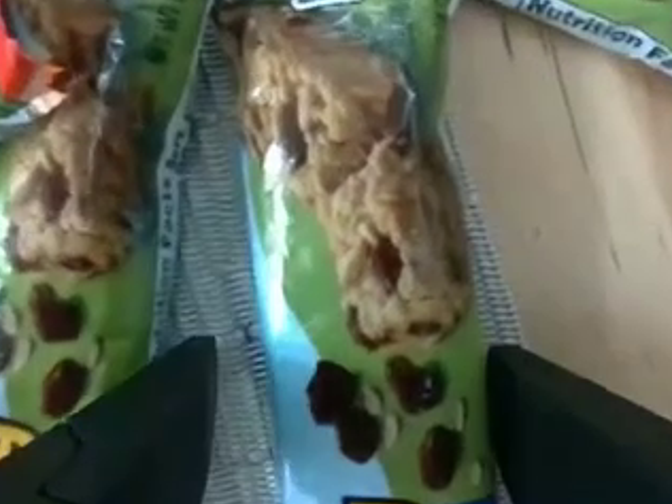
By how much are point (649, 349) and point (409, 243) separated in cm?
4.4

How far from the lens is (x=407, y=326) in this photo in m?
0.09

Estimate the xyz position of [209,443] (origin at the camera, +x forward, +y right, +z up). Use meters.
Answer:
(0.098, -0.018, -0.027)

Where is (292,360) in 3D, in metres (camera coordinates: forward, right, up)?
(0.093, -0.006, -0.015)

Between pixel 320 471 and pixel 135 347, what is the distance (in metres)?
0.03

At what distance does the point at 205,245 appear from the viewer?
0.355 feet

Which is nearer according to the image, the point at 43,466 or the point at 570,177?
the point at 43,466

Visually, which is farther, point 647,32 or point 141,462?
point 647,32

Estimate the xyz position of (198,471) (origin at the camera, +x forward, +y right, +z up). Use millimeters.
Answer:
(90, -18, -29)

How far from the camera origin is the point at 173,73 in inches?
3.96

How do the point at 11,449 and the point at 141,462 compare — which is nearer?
the point at 141,462

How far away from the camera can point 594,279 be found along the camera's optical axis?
0.352 feet

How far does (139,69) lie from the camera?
0.322 feet

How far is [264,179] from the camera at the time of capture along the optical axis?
9.5 centimetres

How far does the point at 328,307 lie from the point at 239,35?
0.04 metres

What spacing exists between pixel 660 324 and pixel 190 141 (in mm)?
78

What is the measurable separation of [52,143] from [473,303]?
6.2cm

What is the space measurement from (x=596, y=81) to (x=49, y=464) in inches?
3.61

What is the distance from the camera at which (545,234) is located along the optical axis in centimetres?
10.8

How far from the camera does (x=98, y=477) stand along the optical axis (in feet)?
0.20

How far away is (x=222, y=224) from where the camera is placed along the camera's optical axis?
0.11 m
